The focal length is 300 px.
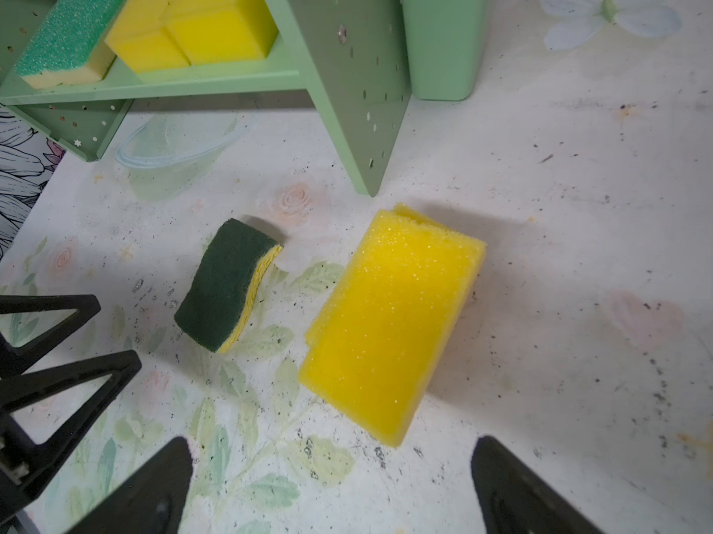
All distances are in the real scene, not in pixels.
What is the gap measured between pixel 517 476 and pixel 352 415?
100 mm

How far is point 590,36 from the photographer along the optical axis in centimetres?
28.0

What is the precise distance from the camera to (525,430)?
19.1cm

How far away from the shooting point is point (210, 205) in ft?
1.150

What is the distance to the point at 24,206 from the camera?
526 millimetres

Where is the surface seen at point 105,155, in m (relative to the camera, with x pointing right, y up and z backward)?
(-0.418, 0.174, -0.473)

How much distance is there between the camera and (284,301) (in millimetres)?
274

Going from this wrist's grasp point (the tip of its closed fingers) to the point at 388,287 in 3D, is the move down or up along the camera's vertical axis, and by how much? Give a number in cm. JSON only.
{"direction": "up", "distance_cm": 4.3}

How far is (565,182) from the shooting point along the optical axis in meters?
0.241

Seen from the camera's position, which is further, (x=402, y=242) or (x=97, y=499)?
(x=97, y=499)

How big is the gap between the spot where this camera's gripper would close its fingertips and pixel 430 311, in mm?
97

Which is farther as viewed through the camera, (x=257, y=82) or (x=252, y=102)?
(x=252, y=102)

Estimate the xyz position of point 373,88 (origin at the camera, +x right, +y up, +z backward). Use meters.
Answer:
(0.012, 0.127, -0.238)

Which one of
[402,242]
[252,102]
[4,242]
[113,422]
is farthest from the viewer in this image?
[4,242]

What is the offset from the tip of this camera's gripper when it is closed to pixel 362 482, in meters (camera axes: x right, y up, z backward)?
(0.013, -0.086, -0.113)

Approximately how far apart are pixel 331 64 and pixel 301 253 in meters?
0.151

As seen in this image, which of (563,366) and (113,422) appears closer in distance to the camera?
(563,366)

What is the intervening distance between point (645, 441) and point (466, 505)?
0.104 metres

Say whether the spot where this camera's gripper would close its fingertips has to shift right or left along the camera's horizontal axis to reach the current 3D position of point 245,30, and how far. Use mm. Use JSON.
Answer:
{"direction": "left", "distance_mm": 57}

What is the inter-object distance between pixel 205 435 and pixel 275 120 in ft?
1.085

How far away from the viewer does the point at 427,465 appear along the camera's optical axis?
7.77 inches

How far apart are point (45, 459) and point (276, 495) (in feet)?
0.478

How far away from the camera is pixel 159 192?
1.284ft

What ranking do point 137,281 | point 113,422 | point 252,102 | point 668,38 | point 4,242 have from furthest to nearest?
point 4,242
point 252,102
point 137,281
point 113,422
point 668,38

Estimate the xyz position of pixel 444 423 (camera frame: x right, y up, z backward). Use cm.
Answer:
(5.8, -10.0, -20.4)

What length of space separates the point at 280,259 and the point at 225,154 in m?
0.179

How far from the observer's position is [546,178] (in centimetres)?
24.6
